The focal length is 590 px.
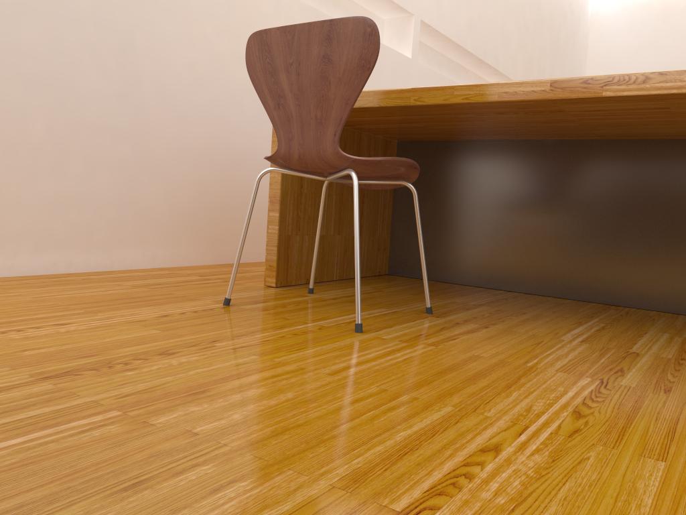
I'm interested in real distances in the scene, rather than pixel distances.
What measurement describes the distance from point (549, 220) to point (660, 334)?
69cm

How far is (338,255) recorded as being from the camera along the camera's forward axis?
219 cm

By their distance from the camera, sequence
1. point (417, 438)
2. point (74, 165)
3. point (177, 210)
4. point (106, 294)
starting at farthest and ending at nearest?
point (177, 210) → point (74, 165) → point (106, 294) → point (417, 438)

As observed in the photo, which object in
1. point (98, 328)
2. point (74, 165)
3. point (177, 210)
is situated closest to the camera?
point (98, 328)

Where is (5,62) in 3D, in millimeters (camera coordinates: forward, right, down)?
(1707, -971, -561)

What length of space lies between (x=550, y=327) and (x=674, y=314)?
0.64 metres

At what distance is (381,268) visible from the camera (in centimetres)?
246

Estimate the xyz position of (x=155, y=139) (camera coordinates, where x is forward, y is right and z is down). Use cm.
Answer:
(216, -68, -43)

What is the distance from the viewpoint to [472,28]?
172 inches

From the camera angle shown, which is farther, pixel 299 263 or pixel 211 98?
pixel 211 98

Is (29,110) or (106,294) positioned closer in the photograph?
(106,294)

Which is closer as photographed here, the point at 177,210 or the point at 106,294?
the point at 106,294

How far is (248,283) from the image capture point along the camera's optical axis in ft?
6.44

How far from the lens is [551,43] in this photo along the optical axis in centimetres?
601

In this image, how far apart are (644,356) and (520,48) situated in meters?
4.61

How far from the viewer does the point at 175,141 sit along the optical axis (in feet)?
7.35

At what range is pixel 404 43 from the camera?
3.68 meters

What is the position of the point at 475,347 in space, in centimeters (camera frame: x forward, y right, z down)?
(125, 28, 19)

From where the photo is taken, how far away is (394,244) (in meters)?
2.48

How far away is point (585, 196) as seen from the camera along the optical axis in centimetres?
205

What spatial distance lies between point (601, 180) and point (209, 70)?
4.98ft

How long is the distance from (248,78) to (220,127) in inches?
10.6

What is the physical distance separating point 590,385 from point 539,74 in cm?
539
